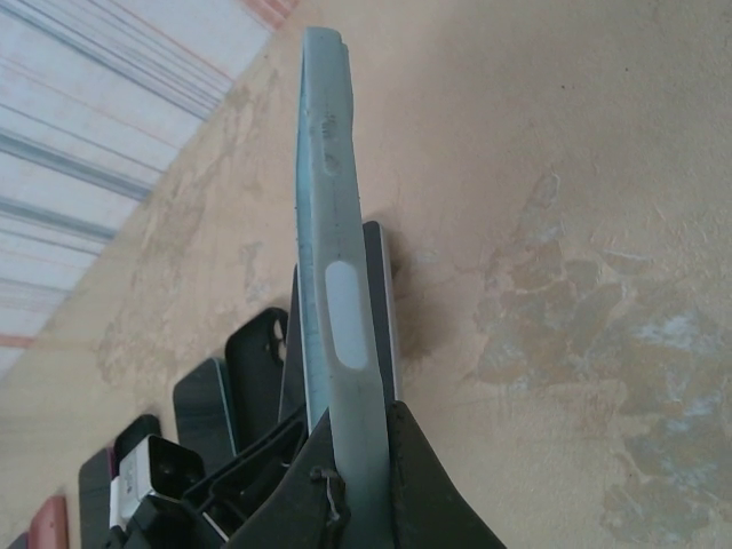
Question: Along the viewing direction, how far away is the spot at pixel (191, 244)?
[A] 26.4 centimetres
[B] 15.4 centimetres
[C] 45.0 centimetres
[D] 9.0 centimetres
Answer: C

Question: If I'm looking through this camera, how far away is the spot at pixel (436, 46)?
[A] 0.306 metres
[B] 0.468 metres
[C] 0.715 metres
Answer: A

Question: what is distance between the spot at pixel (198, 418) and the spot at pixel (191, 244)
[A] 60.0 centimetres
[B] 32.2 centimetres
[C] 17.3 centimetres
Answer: C

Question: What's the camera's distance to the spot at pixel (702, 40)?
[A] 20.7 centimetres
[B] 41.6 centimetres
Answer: A

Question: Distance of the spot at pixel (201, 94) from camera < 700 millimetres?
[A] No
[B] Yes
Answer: B

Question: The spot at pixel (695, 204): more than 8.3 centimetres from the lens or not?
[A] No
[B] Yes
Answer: B

